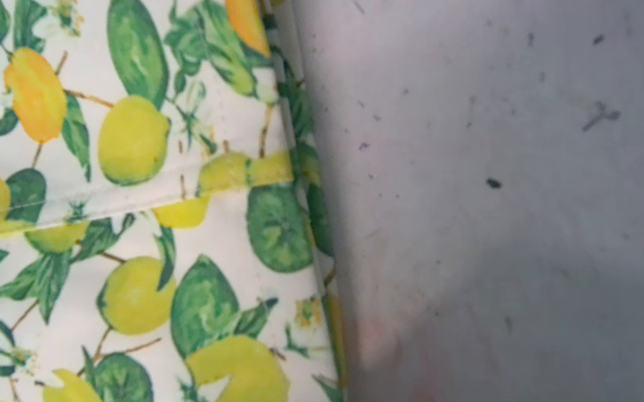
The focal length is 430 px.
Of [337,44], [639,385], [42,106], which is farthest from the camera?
[42,106]

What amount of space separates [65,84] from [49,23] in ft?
0.049

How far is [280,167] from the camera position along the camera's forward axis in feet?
0.307

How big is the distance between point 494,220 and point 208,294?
66 mm

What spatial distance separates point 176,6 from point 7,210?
0.080 m

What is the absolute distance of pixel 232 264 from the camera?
100 millimetres

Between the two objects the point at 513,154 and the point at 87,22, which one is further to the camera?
the point at 87,22

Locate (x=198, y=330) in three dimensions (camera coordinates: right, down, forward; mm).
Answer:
(-30, 30, 105)

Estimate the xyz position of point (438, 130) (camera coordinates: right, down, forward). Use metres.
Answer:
(0.024, -0.013, 0.088)

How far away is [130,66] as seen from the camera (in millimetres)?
106

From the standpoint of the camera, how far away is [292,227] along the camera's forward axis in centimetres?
9.4

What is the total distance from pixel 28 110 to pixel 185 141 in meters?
0.054

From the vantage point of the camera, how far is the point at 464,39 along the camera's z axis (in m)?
0.086

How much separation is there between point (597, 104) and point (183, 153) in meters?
0.086

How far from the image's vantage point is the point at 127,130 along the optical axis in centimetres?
10.9

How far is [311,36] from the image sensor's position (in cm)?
9.8

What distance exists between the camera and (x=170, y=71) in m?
0.102

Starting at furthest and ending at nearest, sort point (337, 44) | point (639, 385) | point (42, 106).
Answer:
point (42, 106) → point (337, 44) → point (639, 385)

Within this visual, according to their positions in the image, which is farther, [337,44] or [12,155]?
[12,155]

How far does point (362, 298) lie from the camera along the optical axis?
0.311 ft

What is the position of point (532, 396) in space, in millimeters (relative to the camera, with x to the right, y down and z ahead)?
(41, 36, 81)

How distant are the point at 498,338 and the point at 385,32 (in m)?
0.063

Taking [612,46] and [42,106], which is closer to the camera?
[612,46]
